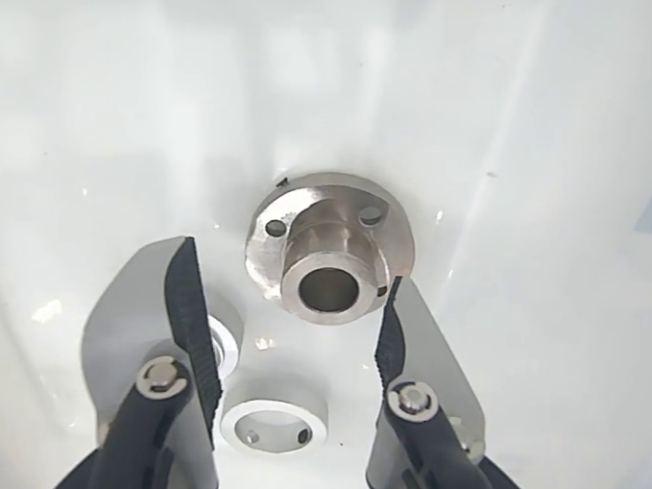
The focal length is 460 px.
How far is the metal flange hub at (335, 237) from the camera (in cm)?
14.1
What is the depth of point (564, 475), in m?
0.256
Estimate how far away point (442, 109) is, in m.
0.128
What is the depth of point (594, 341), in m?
0.184
